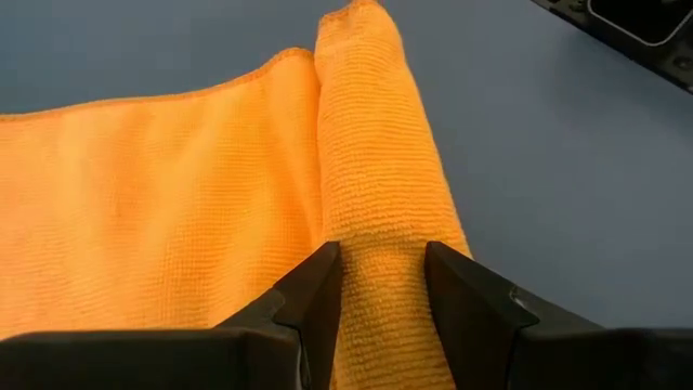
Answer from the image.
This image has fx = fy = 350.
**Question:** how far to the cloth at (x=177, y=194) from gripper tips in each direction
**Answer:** Left 7.8 cm, then up 1.0 cm, then forward 3.3 cm.

